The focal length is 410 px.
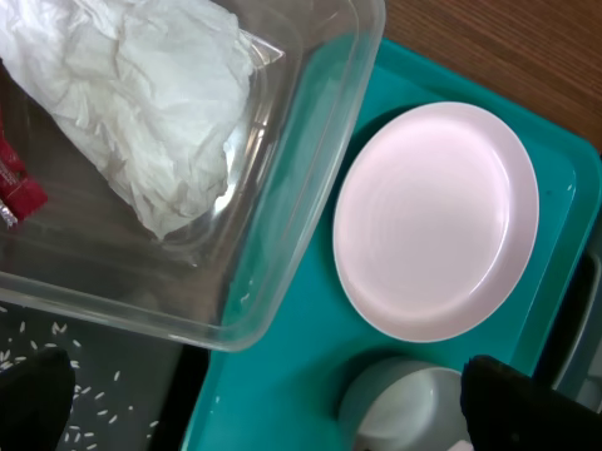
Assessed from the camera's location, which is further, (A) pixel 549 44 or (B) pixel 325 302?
(A) pixel 549 44

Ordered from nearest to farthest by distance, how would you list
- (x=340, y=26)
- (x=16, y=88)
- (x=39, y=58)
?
1. (x=39, y=58)
2. (x=16, y=88)
3. (x=340, y=26)

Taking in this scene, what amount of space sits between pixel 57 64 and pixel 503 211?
1.139 ft

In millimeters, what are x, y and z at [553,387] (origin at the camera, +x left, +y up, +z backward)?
(-229, -148, -385)

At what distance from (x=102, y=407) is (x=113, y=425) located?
0.016 m

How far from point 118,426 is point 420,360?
0.249 m

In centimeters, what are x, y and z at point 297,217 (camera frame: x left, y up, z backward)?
(0.2, 0.4, -19.5)

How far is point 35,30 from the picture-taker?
187 millimetres

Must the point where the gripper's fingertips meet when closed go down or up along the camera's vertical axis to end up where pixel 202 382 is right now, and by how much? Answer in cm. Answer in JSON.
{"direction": "down", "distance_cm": 8.0}

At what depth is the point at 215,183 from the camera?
249mm

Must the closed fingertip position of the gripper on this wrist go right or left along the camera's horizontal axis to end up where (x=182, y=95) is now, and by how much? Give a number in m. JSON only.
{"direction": "left", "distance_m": 0.059}

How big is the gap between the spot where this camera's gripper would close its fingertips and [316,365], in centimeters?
24.5

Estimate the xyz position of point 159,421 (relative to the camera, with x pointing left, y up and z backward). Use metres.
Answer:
(0.103, -0.143, -0.288)

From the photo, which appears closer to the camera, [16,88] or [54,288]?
[16,88]

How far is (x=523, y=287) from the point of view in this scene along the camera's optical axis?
1.282ft

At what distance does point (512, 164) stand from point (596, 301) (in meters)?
0.148

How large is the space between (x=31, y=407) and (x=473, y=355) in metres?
0.381

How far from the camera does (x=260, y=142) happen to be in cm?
27.8

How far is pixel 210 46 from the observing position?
0.228 m

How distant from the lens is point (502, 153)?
344 millimetres

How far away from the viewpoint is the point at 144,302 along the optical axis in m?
0.270

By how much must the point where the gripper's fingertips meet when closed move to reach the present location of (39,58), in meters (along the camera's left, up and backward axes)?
(0.121, 0.117, -0.095)

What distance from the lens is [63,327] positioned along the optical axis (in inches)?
10.04

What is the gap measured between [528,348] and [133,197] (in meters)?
0.378

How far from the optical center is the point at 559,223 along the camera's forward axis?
1.290ft

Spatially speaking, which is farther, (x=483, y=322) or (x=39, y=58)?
(x=483, y=322)

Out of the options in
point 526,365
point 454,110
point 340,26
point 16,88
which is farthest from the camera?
point 526,365
